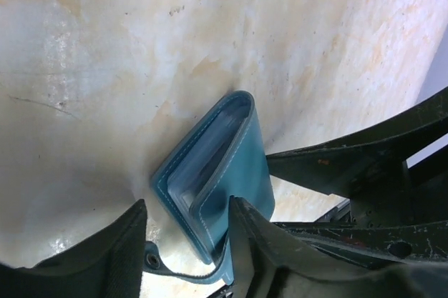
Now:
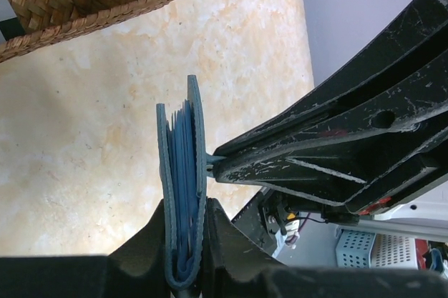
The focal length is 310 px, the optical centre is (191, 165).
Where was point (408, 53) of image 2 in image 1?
moved
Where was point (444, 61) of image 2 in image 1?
moved
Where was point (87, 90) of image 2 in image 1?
[315, 14]
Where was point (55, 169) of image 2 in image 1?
[259, 84]
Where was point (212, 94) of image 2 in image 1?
[364, 88]
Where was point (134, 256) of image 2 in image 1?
on the gripper
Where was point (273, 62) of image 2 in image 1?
[401, 85]
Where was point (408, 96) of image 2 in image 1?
moved
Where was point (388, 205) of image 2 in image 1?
moved
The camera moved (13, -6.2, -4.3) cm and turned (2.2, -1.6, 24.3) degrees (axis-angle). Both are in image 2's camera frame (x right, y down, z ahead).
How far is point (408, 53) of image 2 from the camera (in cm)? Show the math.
Match in image 1: it moved, so can't triangulate
Depth ≈ 13.1 cm
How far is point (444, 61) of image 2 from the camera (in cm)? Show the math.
Match in image 1: it moved, so can't triangulate
Depth ≈ 12.1 cm
